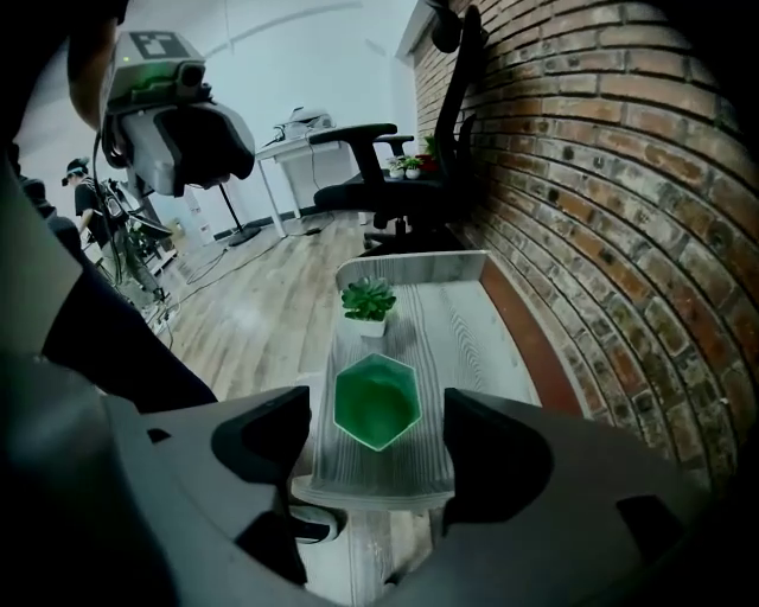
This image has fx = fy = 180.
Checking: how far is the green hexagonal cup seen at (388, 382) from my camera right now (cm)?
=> ~13.8 cm
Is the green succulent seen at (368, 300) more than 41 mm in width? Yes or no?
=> yes
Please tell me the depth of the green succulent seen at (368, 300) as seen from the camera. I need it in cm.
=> ~22.4 cm
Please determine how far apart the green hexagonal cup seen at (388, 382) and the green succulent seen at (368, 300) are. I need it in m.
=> ~0.111 m
